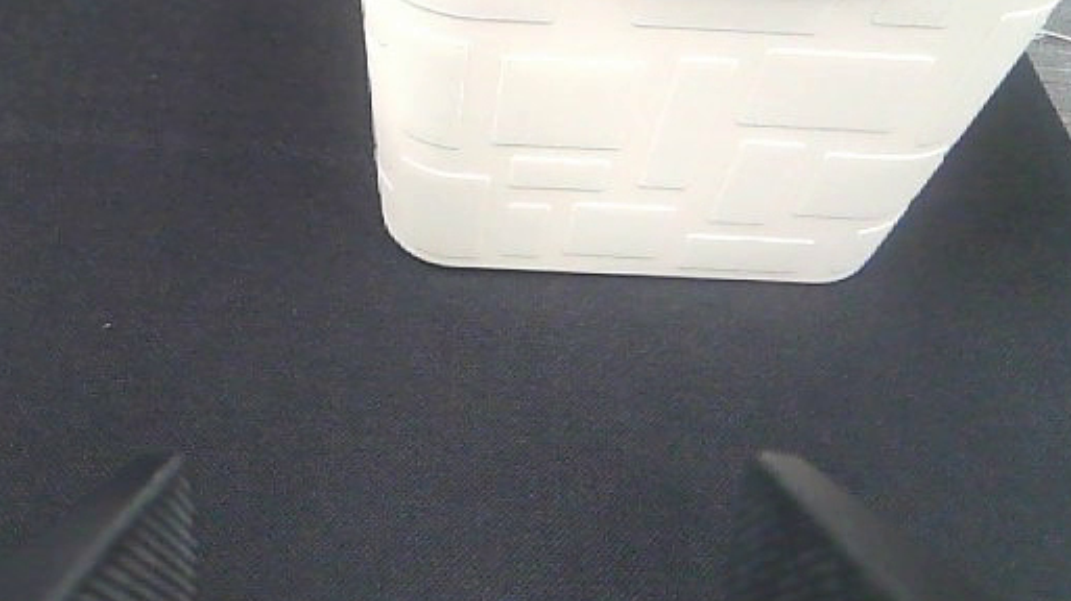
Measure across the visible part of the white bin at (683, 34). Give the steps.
Actual size ≈ 20.7 cm
Edges: (368, 37), (1032, 37)
Size in the image = 1032 - 368 = 664 px
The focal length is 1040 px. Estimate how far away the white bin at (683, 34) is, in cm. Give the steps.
Distance from the camera = focal length * actual size / size in the image = 1040 * 20.7 / 664 = 32.4 cm
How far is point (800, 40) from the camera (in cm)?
32.6
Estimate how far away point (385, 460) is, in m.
0.39
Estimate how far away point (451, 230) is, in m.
0.42
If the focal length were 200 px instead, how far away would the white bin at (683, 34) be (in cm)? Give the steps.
Distance from the camera = focal length * actual size / size in the image = 200 * 20.7 / 664 = 6.2 cm
